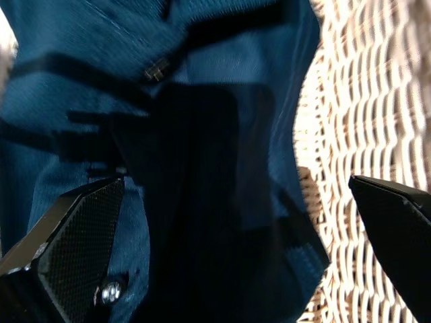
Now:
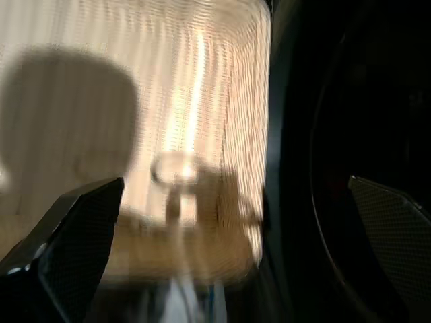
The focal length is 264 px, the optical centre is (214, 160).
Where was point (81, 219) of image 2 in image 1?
on the gripper
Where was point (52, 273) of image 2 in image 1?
on the gripper
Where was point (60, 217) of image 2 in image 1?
on the gripper
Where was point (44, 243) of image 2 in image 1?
on the gripper
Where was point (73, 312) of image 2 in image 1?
on the gripper
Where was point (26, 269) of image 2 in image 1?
on the gripper
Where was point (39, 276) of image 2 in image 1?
on the gripper
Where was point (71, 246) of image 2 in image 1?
on the gripper
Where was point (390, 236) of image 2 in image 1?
on the gripper
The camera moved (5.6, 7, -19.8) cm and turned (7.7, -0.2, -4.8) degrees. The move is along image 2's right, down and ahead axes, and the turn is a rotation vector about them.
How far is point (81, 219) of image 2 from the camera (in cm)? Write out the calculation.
Match in image 1: it moves with the camera, so can't triangulate
Depth by eye ≈ 7.6 cm
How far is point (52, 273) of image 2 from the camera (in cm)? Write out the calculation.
Match in image 1: it moves with the camera, so can't triangulate
Depth by eye ≈ 6.1 cm
